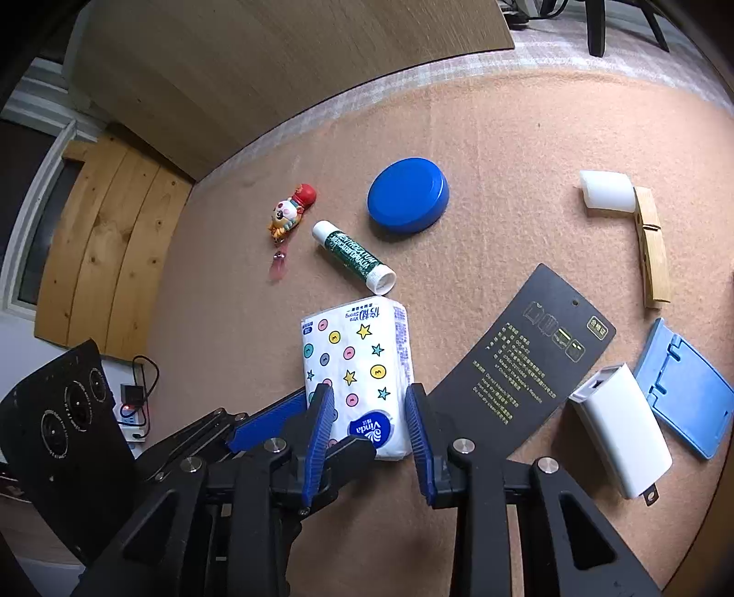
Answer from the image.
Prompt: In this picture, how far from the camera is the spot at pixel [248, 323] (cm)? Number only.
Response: 22.2

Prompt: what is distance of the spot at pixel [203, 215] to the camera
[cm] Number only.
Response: 35.0

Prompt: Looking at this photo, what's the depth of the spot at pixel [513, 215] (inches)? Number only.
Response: 4.9

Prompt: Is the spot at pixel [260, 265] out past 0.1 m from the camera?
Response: yes

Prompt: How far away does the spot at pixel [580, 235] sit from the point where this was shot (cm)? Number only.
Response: 10.4

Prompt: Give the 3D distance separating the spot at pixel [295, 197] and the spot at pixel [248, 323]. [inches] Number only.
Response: 4.3

